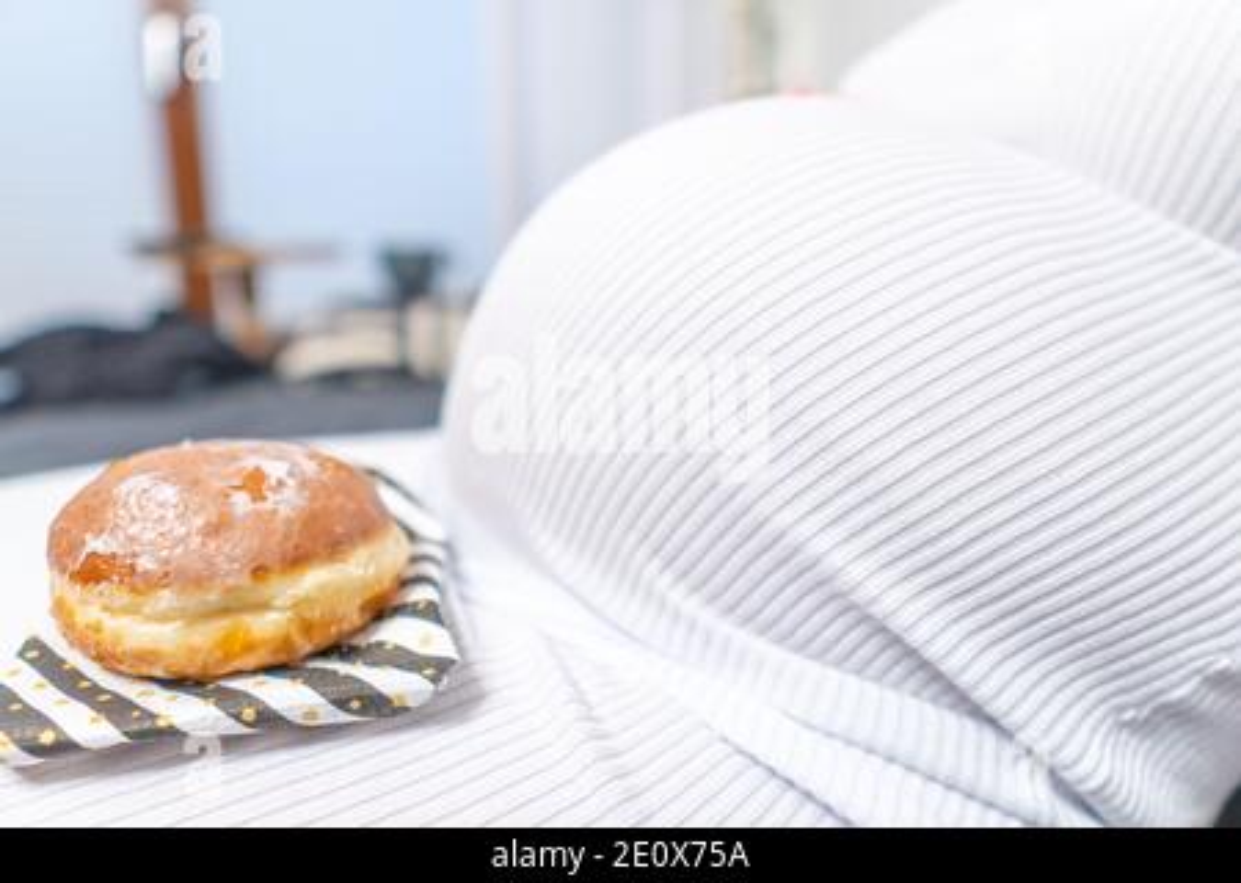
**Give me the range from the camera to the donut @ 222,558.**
34.3 cm

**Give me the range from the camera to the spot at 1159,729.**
38.6 cm

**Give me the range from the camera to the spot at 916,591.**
37.2 cm

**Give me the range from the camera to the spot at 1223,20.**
39.8 cm

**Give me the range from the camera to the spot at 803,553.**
37.8 cm

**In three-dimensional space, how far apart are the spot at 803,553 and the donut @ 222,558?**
15.0 cm

